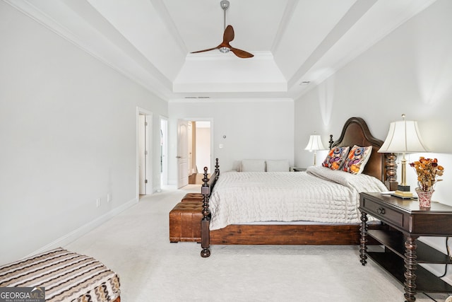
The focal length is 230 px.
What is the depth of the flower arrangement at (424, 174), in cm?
175.3
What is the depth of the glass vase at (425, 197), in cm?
176.3
